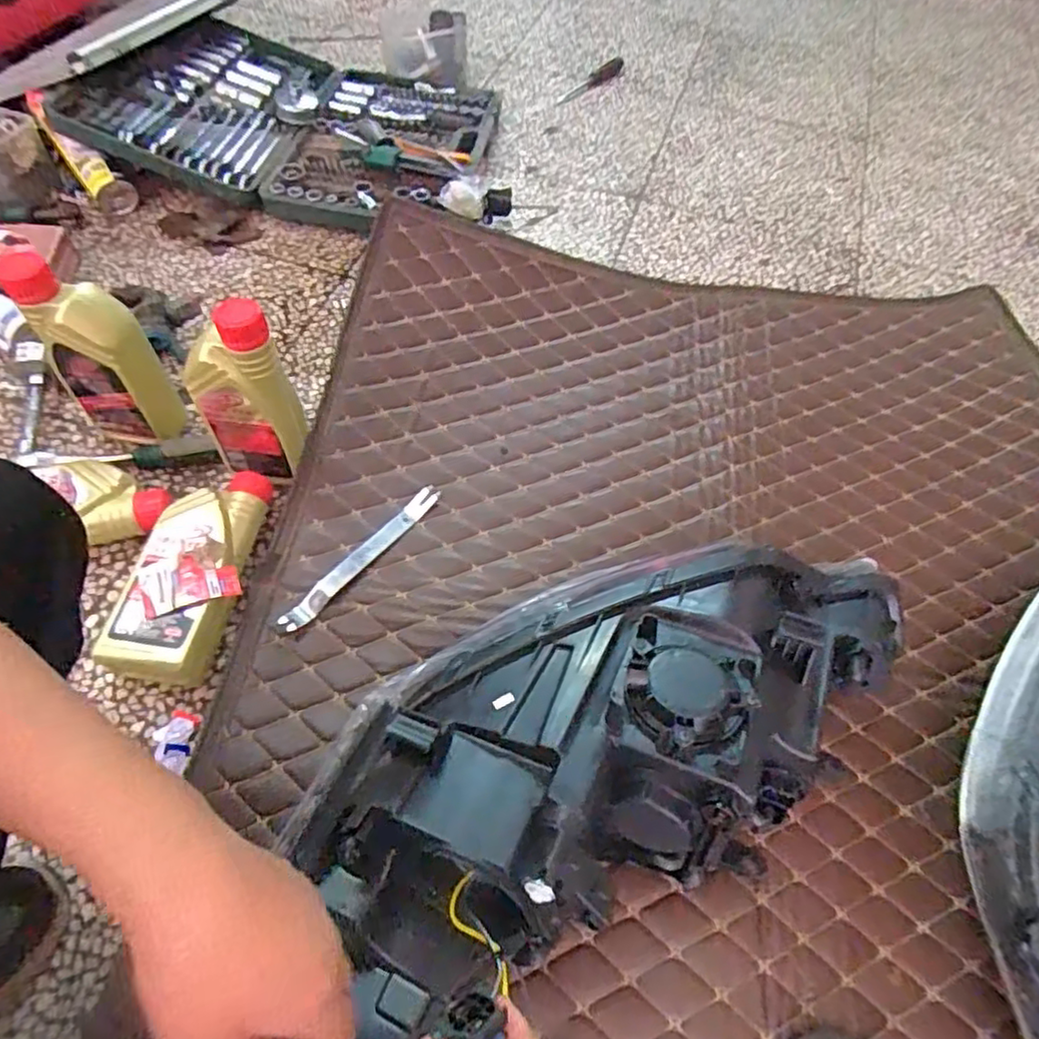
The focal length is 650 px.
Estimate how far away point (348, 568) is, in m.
0.742
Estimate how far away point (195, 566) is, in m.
0.674
